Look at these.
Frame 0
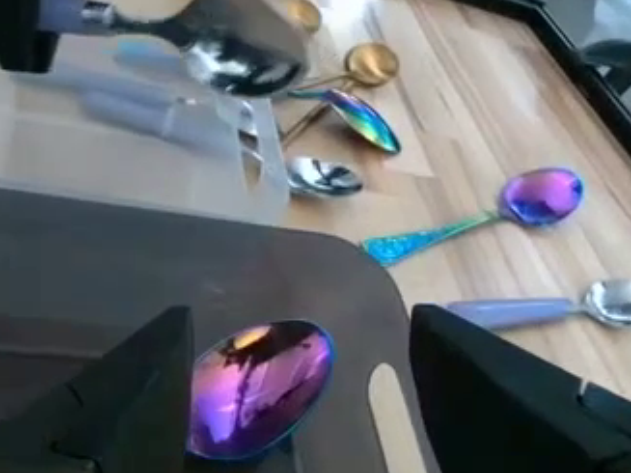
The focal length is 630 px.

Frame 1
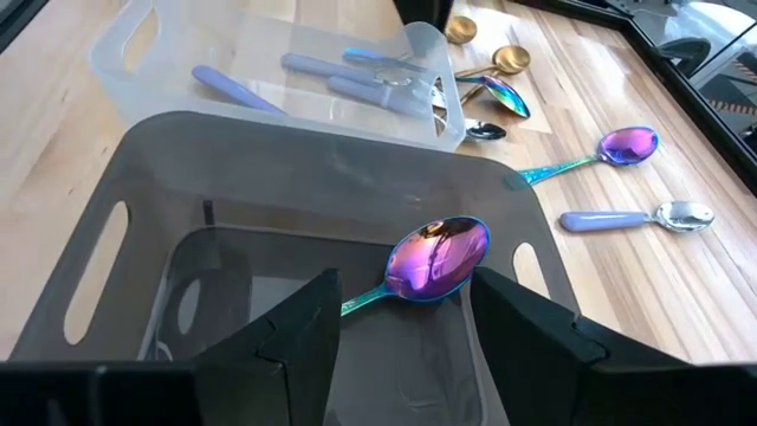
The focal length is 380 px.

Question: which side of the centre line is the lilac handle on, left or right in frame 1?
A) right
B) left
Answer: A

